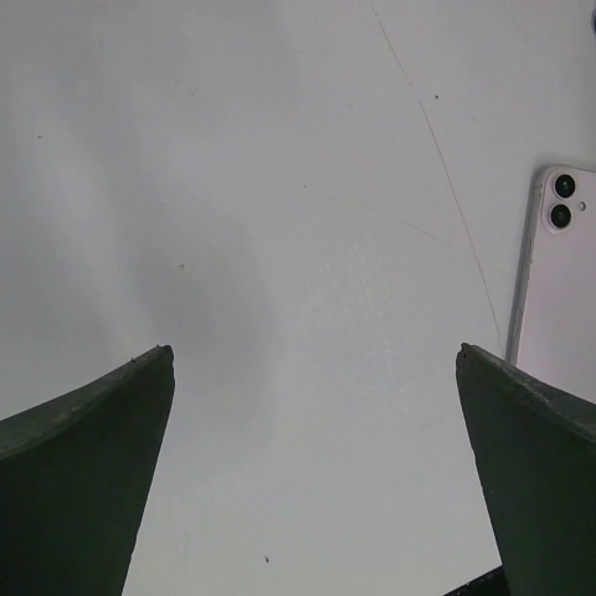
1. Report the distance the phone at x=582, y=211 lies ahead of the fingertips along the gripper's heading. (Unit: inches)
roughly 5.4 in
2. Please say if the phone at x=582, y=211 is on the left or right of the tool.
right
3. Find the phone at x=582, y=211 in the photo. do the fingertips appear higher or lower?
lower
